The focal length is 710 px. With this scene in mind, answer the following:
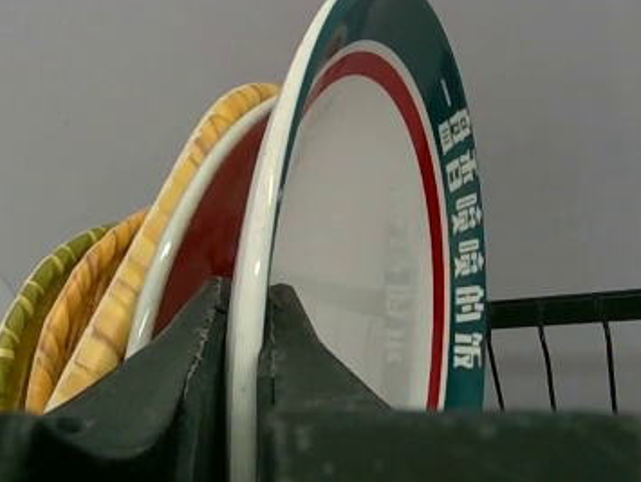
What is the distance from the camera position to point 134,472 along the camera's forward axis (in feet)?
0.159

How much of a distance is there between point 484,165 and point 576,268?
0.269 ft

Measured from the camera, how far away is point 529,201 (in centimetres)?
36.5

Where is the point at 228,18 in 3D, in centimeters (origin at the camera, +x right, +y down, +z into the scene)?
(-4.3, -10.4, 32.7)

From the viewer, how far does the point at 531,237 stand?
1.244 ft

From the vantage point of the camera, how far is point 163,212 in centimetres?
17.9

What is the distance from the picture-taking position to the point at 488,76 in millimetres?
327

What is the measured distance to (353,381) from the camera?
0.094 metres

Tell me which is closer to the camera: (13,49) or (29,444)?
(29,444)

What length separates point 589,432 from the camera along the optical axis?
3.4 centimetres

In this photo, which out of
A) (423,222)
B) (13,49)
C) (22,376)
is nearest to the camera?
(22,376)

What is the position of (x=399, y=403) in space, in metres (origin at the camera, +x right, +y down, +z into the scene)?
(0.027, 0.056, 0.249)

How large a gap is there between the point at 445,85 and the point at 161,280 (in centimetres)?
12.0

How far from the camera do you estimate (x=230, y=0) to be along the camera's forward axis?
0.321 meters

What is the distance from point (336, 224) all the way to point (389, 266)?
0.042 meters

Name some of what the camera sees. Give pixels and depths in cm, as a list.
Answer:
- teal-rimmed plate [362, 213]: 21.0 cm

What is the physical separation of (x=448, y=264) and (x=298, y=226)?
10.6cm

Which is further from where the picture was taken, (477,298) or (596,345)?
(596,345)
